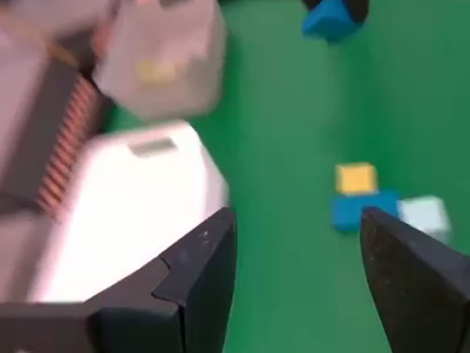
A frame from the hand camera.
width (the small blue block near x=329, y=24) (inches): 1.3
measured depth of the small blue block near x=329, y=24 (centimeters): 26.7
